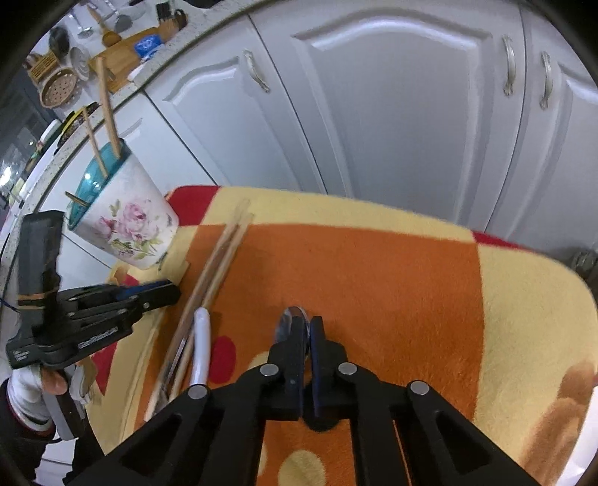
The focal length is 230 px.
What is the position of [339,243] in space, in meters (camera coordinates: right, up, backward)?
(0.028, 0.016, -0.165)

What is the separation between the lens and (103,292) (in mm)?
154

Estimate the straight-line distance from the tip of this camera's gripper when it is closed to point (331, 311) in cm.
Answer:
2.3

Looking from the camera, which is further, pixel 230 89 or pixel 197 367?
pixel 230 89

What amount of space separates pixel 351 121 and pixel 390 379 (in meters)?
0.44

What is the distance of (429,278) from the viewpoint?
12.9 centimetres

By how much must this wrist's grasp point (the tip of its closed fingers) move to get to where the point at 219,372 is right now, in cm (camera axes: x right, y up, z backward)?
(-6.0, -4.0, -1.7)

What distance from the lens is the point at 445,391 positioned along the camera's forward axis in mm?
95

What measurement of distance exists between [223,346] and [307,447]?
0.09m

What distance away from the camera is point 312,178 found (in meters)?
0.59

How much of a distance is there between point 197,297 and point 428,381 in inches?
7.12

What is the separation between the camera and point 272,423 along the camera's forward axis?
0.12 m

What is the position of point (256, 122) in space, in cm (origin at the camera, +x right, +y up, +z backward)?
(-10.6, 34.2, -46.7)

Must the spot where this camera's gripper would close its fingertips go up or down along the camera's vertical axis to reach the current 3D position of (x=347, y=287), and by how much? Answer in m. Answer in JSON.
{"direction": "up", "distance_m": 0.022}

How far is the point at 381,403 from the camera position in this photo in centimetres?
6.1

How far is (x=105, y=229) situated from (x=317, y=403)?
24.4 centimetres

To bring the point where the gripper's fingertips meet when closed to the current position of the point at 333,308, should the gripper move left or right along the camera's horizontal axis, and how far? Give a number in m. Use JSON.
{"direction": "right", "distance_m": 0.019}

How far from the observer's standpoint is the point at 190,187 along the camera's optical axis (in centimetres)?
30.5

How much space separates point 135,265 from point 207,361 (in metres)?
0.18

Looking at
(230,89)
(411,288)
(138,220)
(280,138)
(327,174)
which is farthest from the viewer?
(327,174)

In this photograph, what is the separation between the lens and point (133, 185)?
0.596 feet

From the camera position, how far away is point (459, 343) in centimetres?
10.4

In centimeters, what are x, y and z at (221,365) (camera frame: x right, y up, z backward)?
(-5.8, -7.2, -14.8)

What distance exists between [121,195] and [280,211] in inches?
6.49

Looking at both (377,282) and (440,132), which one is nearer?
(377,282)

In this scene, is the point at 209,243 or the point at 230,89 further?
the point at 230,89

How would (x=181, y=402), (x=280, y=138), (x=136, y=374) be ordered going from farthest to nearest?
(x=280, y=138), (x=136, y=374), (x=181, y=402)
